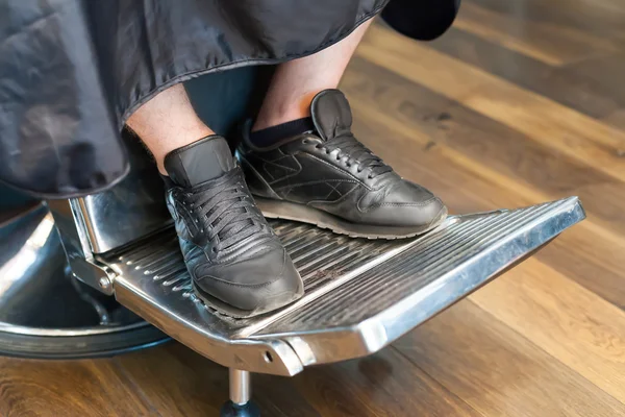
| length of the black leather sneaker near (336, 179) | 0.3 metres |
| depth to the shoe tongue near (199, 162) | 1.3 metres |
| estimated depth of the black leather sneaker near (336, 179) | 1.4 metres |
